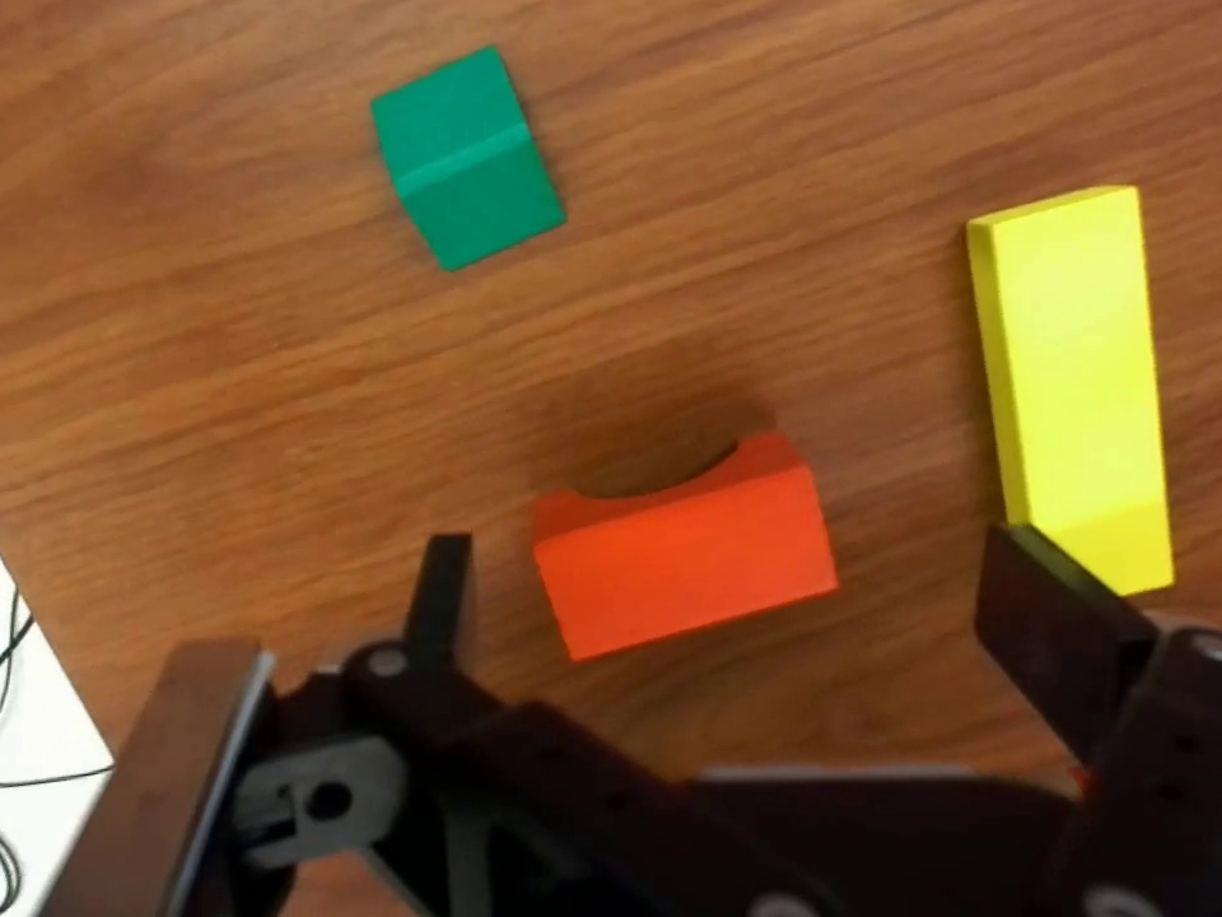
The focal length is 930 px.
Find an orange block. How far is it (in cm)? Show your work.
Pixel: (694, 567)
Edges: (543, 585), (820, 506)
Apparent size = √((820 - 543)² + (585 - 506)²) = 288 px
Real size ≈ 6.1 cm
Depth = focal length × real size / apparent size = 930 × 6.1 / 288 = 19.7 cm
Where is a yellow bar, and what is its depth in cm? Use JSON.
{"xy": [1083, 381], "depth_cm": 19.8}
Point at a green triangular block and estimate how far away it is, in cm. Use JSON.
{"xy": [472, 159], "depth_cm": 18.6}
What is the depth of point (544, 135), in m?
0.204
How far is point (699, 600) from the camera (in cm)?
20.3
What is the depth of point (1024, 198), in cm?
20.6
